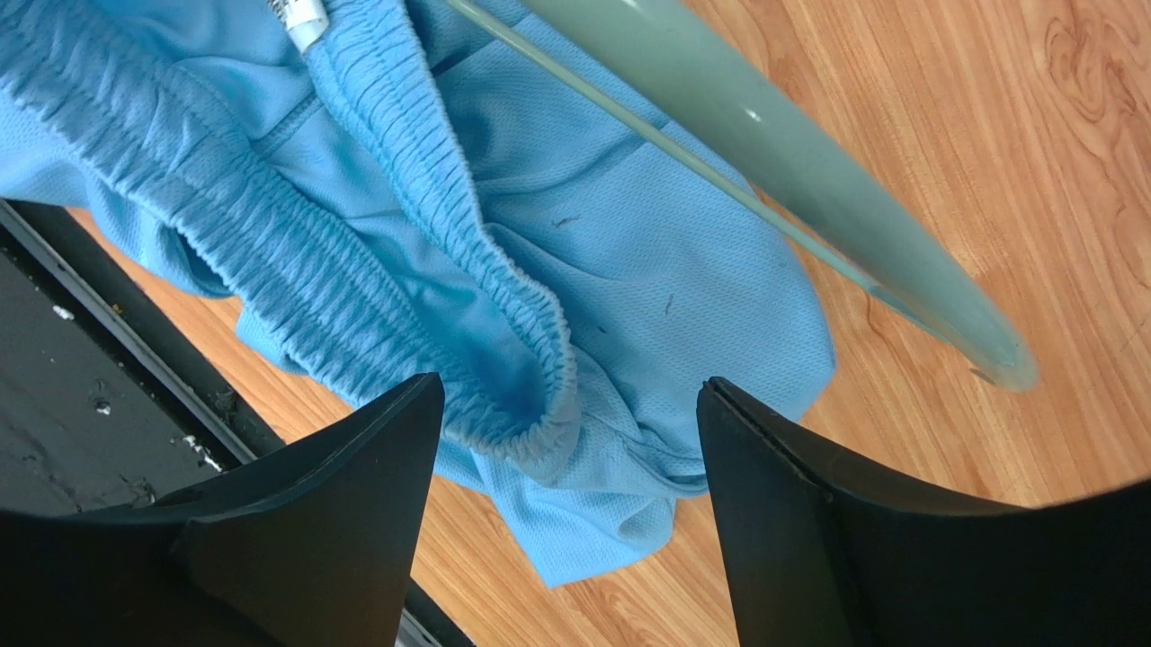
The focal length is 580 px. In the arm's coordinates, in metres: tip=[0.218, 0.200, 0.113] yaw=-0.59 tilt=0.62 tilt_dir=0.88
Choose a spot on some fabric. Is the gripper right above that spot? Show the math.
Fabric: pixel (378, 182)
Where the gripper would land: (557, 334)
Gap right in the picture ≈ -0.061 m
Gap up in the picture ≈ 0.050 m
Picture right, in the arm's axes = (cos(yaw), sin(yaw)) = (cos(-0.59), sin(-0.59)) = (0.831, -0.556)
Picture up, in the arm's axes = (-sin(yaw), cos(yaw)) = (0.556, 0.831)
Move = gap right * picture right + gap up * picture up = -0.061 * (0.831, -0.556) + 0.050 * (0.556, 0.831) = (-0.023, 0.075) m
Goal = tip + move = (0.218, 0.200) + (-0.023, 0.075) = (0.195, 0.275) m
Length of the move = sqrt((-0.023)^2 + 0.075^2) = 0.078 m
Lined up (within 0.02 m)? 0.078 >= 0.02, so no
